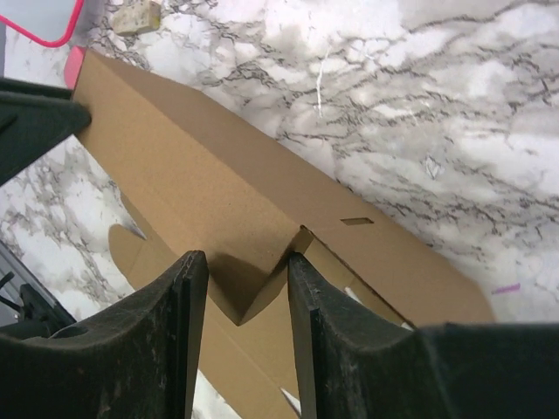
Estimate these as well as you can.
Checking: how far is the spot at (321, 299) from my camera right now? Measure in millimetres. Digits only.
93
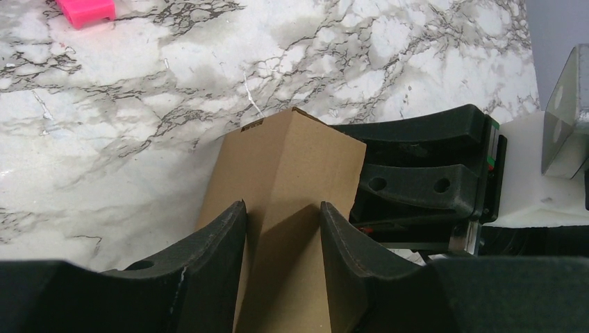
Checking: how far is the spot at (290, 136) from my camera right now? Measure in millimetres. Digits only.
143
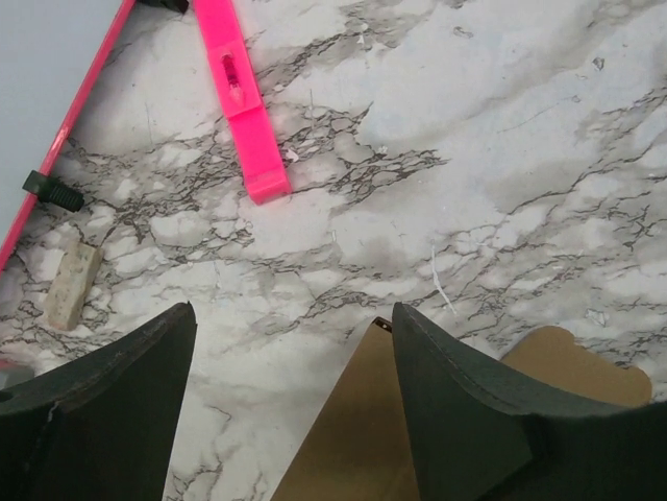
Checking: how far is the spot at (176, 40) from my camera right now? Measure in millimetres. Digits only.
303
